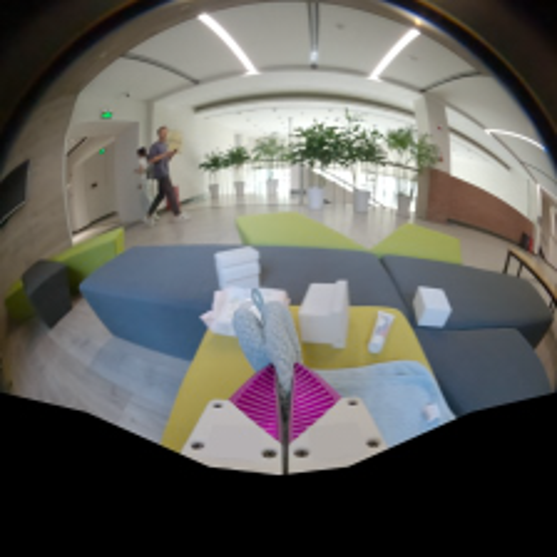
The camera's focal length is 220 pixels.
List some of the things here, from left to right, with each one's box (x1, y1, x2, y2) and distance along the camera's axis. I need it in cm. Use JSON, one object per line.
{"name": "potted plant", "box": [199, 152, 226, 199], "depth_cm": 561.1}
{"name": "white folded towel", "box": [214, 246, 259, 269], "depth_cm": 56.8}
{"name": "potted plant", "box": [224, 147, 251, 196], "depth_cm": 557.2}
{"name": "green ottoman", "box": [236, 211, 366, 251], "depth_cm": 121.0}
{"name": "potted plant", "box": [251, 134, 286, 194], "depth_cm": 551.6}
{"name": "potted plant", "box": [288, 122, 341, 209], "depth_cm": 332.7}
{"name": "white box", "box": [298, 281, 348, 348], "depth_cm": 35.3}
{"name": "light blue towel", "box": [316, 361, 455, 448], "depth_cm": 23.0}
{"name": "potted plant", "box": [338, 112, 385, 211], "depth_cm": 326.9}
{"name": "white tube", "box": [368, 311, 395, 353], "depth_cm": 38.6}
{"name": "green ottoman", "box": [371, 224, 463, 264], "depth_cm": 107.8}
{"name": "white box", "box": [413, 286, 453, 328], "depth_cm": 42.3}

